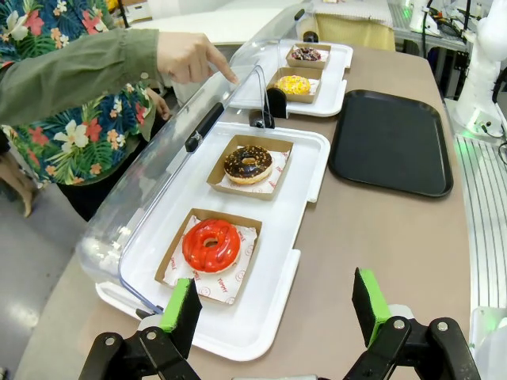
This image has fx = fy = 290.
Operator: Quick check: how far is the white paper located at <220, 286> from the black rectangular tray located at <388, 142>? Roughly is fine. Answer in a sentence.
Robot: The vector from the white paper located at <220, 286> to the black rectangular tray located at <388, 142> has a length of 18 in.
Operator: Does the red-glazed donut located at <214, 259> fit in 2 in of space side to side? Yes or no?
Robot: no
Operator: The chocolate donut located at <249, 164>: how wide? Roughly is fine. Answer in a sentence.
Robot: Measured across, the chocolate donut located at <249, 164> comes to 4 in.
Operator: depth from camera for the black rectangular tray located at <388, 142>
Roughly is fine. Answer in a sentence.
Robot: The distance between the lens and the black rectangular tray located at <388, 142> is 23 in.
